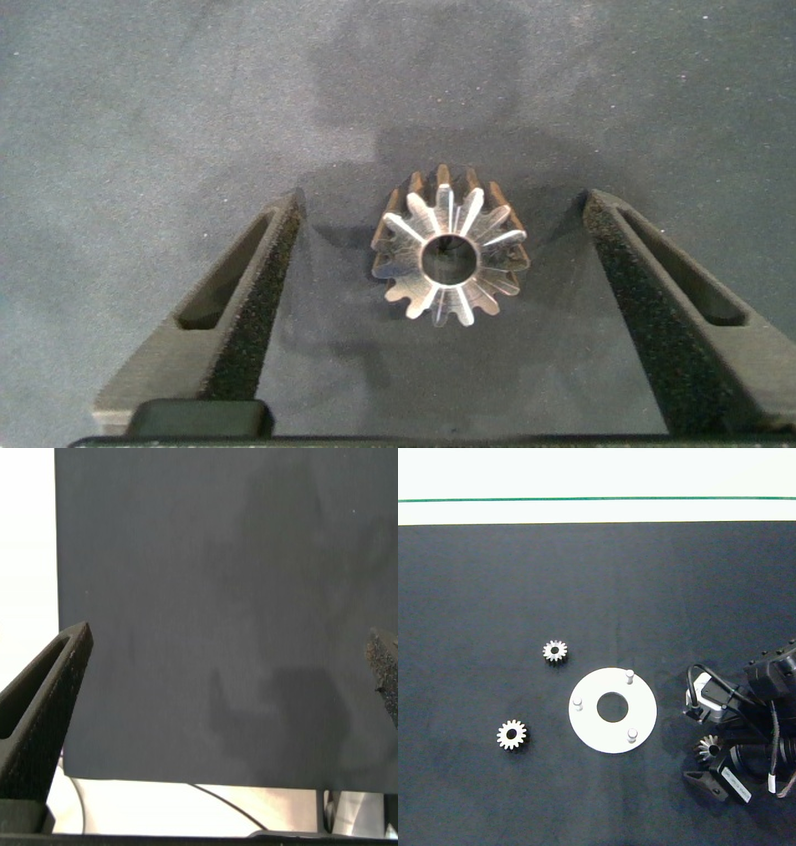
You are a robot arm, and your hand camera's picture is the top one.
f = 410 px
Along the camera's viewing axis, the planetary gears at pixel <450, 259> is 0.118 meters out.
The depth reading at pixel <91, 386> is 0.168 meters.
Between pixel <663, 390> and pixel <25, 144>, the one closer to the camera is pixel <663, 390>.
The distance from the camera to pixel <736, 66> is 0.108 meters.
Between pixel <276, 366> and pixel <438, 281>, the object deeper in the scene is pixel <276, 366>.
